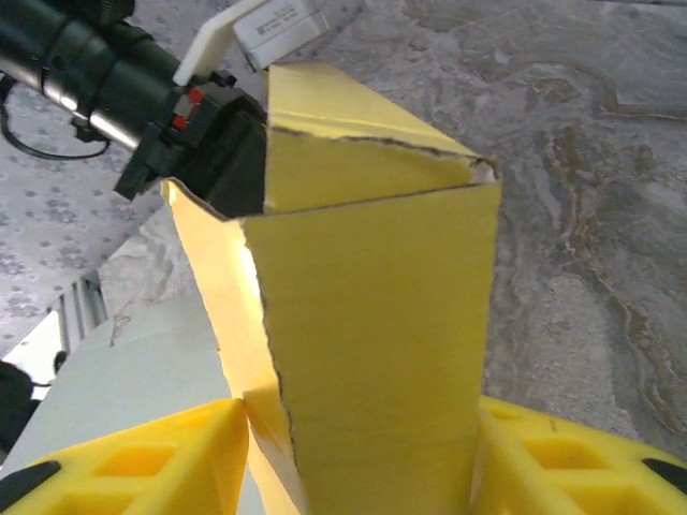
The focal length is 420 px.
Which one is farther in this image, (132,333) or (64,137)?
(64,137)

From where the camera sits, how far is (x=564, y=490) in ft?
0.187

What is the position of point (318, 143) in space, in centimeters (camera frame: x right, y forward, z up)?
(-0.3, 5.2, 1.4)

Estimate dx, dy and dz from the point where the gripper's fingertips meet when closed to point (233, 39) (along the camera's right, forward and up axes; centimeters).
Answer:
(-5.7, 11.4, 14.5)

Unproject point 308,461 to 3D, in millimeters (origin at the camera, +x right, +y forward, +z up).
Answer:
(-6, 66, -32)

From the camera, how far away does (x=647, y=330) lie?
0.912 feet

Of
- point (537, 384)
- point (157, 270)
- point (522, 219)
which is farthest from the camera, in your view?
point (157, 270)

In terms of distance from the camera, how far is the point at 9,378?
0.451m

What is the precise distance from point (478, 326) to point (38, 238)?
0.785 meters

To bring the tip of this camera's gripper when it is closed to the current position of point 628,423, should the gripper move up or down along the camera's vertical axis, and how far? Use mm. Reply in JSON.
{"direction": "down", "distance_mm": 67}

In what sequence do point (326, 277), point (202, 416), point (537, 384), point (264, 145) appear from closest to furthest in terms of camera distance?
1. point (326, 277)
2. point (202, 416)
3. point (264, 145)
4. point (537, 384)

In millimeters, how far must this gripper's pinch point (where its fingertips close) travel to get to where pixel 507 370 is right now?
250

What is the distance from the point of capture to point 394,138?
0.054 m

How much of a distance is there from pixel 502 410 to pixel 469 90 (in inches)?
18.79

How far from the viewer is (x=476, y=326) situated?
0.062m

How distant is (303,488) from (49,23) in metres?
0.229

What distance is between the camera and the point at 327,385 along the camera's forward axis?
61 millimetres

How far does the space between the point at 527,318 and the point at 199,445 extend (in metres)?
0.301

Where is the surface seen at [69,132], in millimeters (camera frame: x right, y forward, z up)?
(-405, 610, 185)

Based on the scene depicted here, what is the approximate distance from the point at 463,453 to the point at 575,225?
323 mm

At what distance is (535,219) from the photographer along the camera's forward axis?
361 mm

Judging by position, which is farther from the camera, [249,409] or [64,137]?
[64,137]

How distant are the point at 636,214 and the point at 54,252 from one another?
0.790 metres

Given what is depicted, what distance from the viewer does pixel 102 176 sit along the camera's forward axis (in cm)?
66.4

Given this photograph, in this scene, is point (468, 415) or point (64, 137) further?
point (64, 137)

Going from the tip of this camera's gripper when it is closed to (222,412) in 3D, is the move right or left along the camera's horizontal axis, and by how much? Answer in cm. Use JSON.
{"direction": "left", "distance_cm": 2.5}

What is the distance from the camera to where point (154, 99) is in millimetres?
206
